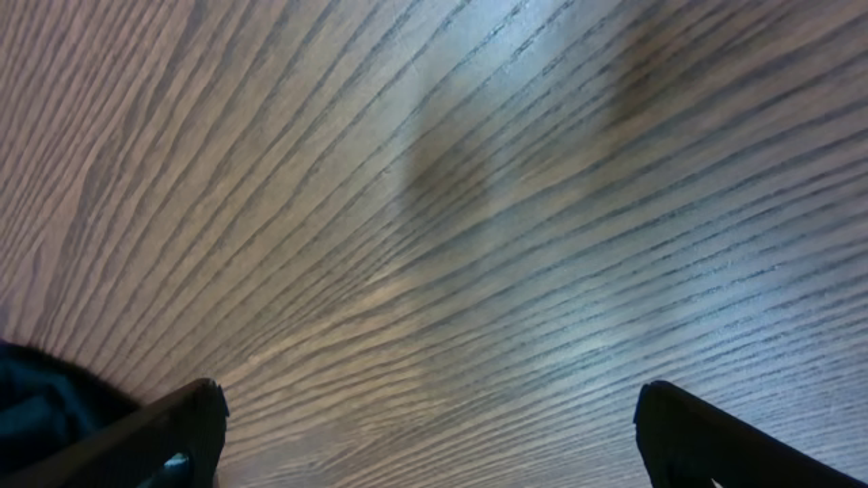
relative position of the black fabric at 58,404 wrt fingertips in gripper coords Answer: left by 10.0 in / down by 6.0 in / forward by 6.0 in
